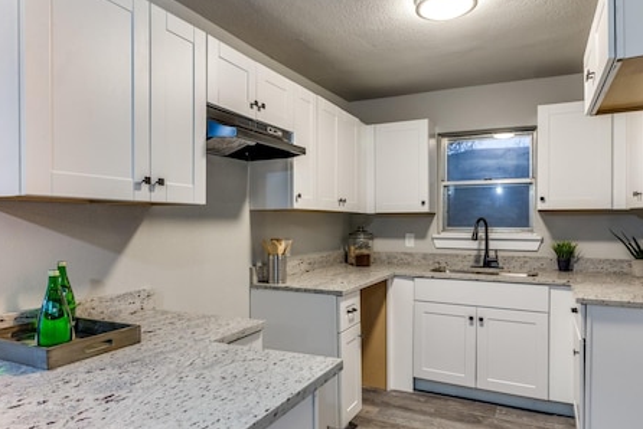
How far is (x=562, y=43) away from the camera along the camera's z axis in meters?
2.79

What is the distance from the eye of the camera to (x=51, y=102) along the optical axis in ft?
4.24

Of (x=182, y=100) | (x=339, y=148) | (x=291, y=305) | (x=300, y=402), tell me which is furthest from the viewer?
(x=339, y=148)

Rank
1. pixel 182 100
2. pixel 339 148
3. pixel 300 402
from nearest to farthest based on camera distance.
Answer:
pixel 300 402 < pixel 182 100 < pixel 339 148

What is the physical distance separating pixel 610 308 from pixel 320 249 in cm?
208

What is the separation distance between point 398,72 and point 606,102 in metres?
1.66

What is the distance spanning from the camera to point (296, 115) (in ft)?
8.73

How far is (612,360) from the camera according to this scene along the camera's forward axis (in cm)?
206

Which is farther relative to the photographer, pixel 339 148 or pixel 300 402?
pixel 339 148

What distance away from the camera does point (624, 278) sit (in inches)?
114

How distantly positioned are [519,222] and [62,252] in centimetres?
330

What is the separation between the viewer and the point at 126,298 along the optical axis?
1.90 meters

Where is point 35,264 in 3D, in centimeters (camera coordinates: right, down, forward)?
(-104, 18, 157)

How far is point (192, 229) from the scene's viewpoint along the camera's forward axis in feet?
7.55

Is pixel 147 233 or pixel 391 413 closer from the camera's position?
pixel 147 233

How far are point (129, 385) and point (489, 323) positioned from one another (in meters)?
2.51

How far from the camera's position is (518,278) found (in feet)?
9.60

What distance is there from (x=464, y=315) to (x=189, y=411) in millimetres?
2484

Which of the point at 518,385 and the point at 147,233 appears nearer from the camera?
the point at 147,233

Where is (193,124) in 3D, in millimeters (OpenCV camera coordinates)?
(-541, -381, 1839)

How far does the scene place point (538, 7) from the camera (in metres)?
2.32

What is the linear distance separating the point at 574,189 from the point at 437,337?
56.8 inches

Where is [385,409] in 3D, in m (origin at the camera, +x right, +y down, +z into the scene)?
(0.44, 1.34, 2.92)
